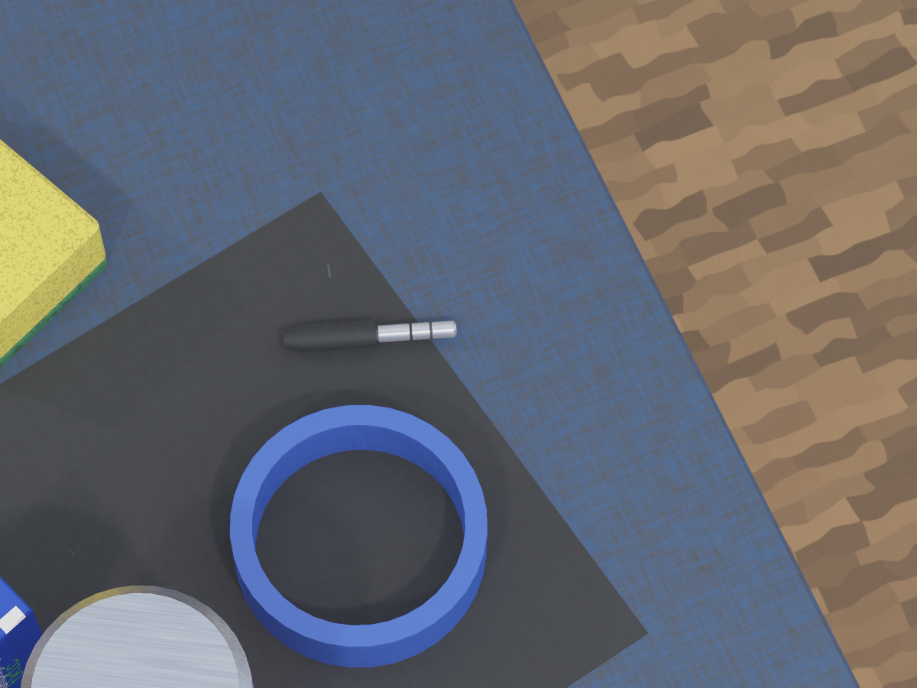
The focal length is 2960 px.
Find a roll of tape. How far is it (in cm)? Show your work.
Location: (338, 438)
Opposite edges: (358, 405), (358, 666)
Span in the image = 666 - 405 = 261 px
Actual span ≈ 9.4 cm
Distance from the camera = focal length · actual span / span in the image = 2960 · 9.4 / 261 = 106.6 cm
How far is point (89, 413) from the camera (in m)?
1.094
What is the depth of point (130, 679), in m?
0.938
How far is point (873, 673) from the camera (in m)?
1.793
